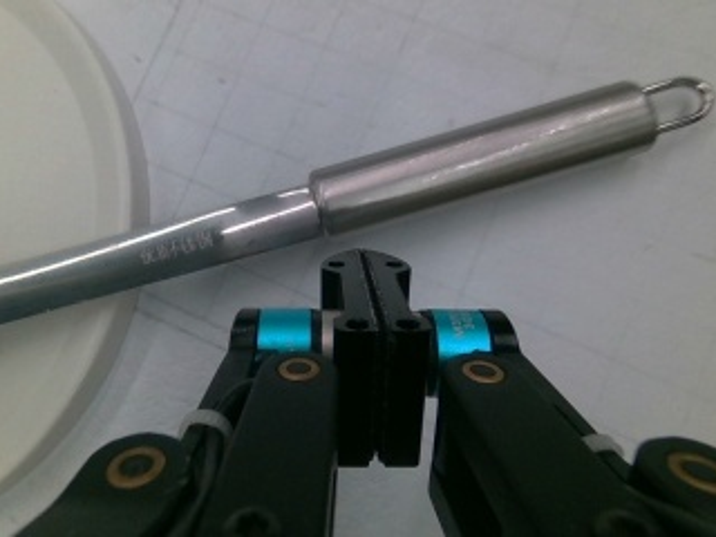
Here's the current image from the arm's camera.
Q1. Let me know the depth of the metal ladle located at (287, 220).
A1. 14.1 centimetres

Q2. depth from camera for the surface at (126, 327)
A2. 15.2 centimetres

Q3. quick q: the surface at (441, 99) under 20 centimetres from the cam?
A3. Yes

Q4. how far the surface at (262, 39) from the metal ladle located at (287, 220)
A4. 7.0 centimetres

Q5. Is the surface at (66, 108) or is the surface at (493, 316) the farther one from the camera?
A5. The surface at (66, 108)

